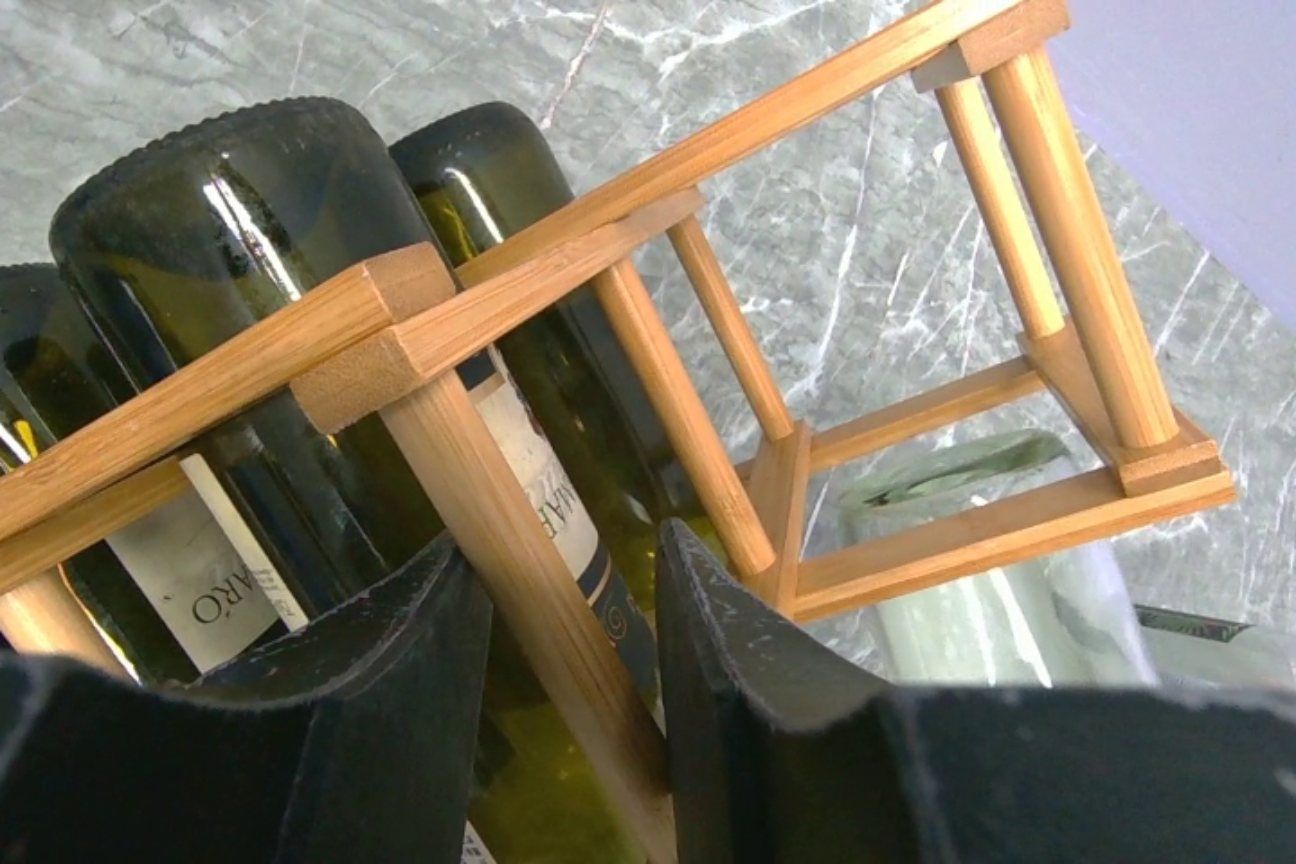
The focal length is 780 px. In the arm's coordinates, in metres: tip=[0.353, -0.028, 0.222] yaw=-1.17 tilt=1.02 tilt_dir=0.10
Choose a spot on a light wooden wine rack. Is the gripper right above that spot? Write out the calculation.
Light wooden wine rack: at (366, 346)
Spot straight below the gripper: (553, 525)
Error right in the image ≈ -0.045 m
Error up in the image ≈ 0.027 m
Image right, in the arm's axes = (cos(yaw), sin(yaw)) = (cos(-1.17), sin(-1.17)) = (0.390, -0.921)
Image up, in the arm's axes = (-sin(yaw), cos(yaw)) = (0.921, 0.390)
Move = error right × image right + error up × image up = -0.045 × (0.390, -0.921) + 0.027 × (0.921, 0.390) = (0.007, 0.052) m
Target = tip + move = (0.353, -0.028) + (0.007, 0.052) = (0.360, 0.024) m
Distance to move = √(0.007² + 0.052²) = 0.052 m
Lined up (within 0.02 m)? 0.052 ≥ 0.02, so no
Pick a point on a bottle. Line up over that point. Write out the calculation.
Bottle: at (249, 206)
Spot straight below the gripper: (553, 525)
Error right in the image ≈ -0.059 m
Error up in the image ≈ 0.058 m
Image right, in the arm's axes = (cos(yaw), sin(yaw)) = (cos(-1.17), sin(-1.17)) = (0.390, -0.921)
Image up, in the arm's axes = (-sin(yaw), cos(yaw)) = (0.921, 0.390)
Move = error right × image right + error up × image up = -0.059 × (0.390, -0.921) + 0.058 × (0.921, 0.390) = (0.030, 0.077) m
Target = tip + move = (0.353, -0.028) + (0.030, 0.077) = (0.383, 0.049) m
Distance to move = √(0.030² + 0.077²) = 0.083 m
Lined up before moving (within 0.02 m)? 0.083 ≥ 0.02, so no
